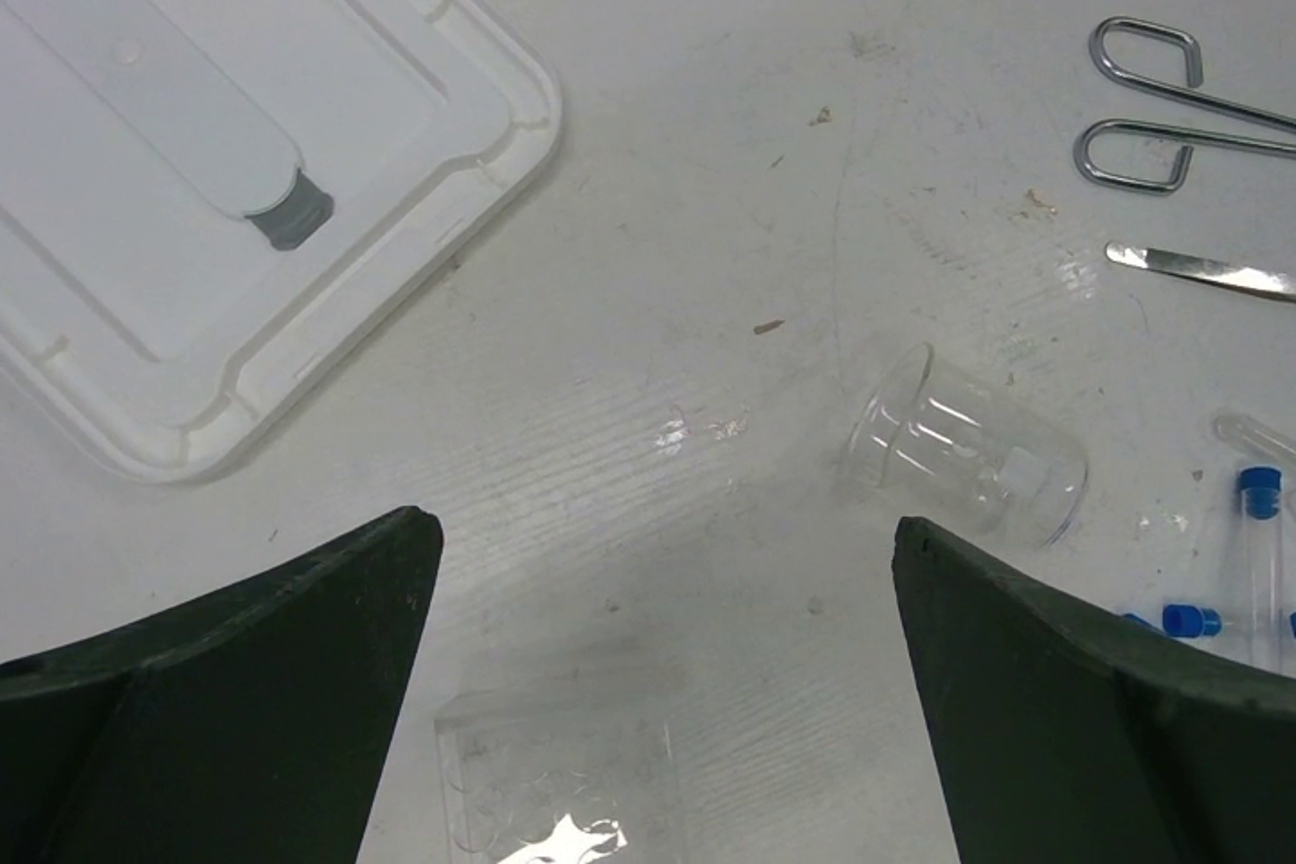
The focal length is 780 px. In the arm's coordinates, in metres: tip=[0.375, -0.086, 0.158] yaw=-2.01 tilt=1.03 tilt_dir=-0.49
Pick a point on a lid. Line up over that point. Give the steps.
Lid: pixel (218, 166)
Where the gripper would land: (647, 542)
Gap right in the picture: about -0.167 m
Gap up in the picture: about 0.140 m
Picture right, in the arm's axes = (cos(yaw), sin(yaw)) = (cos(-2.01), sin(-2.01)) = (-0.425, -0.905)
Picture up, in the arm's axes = (-sin(yaw), cos(yaw)) = (0.905, -0.425)
Move = gap right * picture right + gap up * picture up = -0.167 * (-0.425, -0.905) + 0.140 * (0.905, -0.425) = (0.198, 0.092) m
New position = tip + move = (0.375, -0.086) + (0.198, 0.092) = (0.573, 0.006) m
Length of the move = sqrt(0.198^2 + 0.092^2) = 0.218 m
Lined up to begin with (within 0.02 m)? 0.218 >= 0.02, so no
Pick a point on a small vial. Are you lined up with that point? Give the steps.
Small vial: pixel (1257, 477)
Where the gripper would land: (647, 542)
Gap right in the picture: about 0.243 m
Gap up in the picture: about 0.027 m
Picture right, in the arm's axes = (cos(yaw), sin(yaw)) = (cos(-2.01), sin(-2.01)) = (-0.425, -0.905)
Picture up, in the arm's axes = (-sin(yaw), cos(yaw)) = (0.905, -0.425)
Move = gap right * picture right + gap up * picture up = 0.243 * (-0.425, -0.905) + 0.027 * (0.905, -0.425) = (-0.079, -0.231) m
New position = tip + move = (0.375, -0.086) + (-0.079, -0.231) = (0.296, -0.317) m
Length of the move = sqrt((-0.079)^2 + (-0.231)^2) = 0.244 m
Lined up (within 0.02 m)? 0.244 >= 0.02, so no
